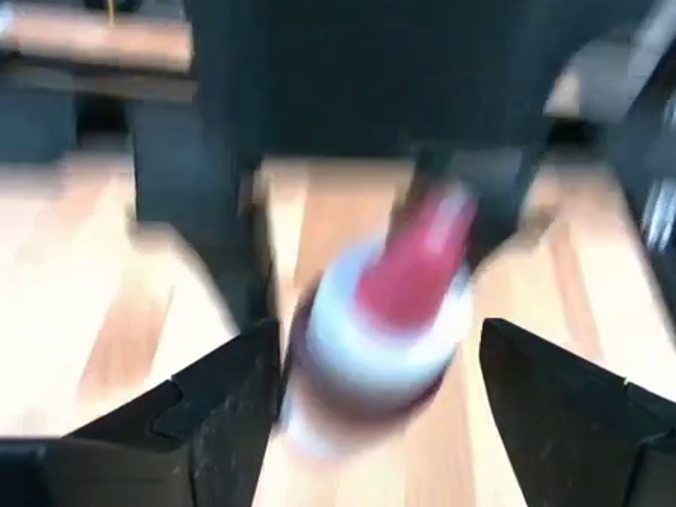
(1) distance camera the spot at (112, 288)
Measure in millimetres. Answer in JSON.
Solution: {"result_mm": 398}
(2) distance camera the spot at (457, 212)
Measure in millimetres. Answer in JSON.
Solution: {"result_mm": 77}
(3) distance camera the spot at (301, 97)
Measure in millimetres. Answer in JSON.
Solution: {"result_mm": 68}
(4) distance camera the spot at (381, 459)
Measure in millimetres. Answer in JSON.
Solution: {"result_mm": 334}
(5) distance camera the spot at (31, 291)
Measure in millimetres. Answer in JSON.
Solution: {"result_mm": 390}
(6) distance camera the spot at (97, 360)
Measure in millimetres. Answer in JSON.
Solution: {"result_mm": 360}
